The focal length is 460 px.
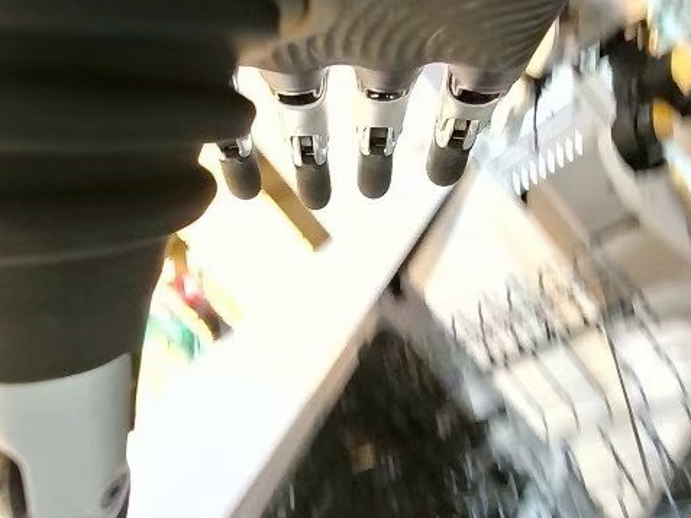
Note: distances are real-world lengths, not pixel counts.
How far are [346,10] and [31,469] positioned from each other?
8.2 cm

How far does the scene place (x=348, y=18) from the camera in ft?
0.25

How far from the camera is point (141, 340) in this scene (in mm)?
68

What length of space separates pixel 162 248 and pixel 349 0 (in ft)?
0.14

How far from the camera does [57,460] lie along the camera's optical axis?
64 millimetres

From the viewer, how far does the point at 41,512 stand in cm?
6.7

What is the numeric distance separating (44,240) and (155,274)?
0.02m

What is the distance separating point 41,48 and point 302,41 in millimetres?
47

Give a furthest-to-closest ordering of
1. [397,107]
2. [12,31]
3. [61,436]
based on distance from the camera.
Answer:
[397,107]
[61,436]
[12,31]

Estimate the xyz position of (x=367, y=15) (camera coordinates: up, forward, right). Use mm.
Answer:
(37, 76, 3)

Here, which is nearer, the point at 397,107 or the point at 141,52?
the point at 141,52

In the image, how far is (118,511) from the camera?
78 millimetres

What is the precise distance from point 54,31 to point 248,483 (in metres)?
0.25

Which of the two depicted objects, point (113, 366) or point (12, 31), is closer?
point (12, 31)

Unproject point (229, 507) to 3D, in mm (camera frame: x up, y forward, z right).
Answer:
(-131, 227, -61)

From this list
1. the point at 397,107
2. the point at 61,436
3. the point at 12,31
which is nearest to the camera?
the point at 12,31

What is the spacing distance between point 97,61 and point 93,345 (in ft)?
0.12

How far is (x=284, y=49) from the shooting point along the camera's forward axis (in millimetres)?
84

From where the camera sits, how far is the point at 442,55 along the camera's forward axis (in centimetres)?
9.3

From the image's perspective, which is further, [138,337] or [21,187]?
[138,337]

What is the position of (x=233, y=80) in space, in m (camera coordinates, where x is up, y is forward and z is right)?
(0.024, 0.066, -0.015)

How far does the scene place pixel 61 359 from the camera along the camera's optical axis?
0.06 metres

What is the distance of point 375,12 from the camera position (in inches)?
2.95
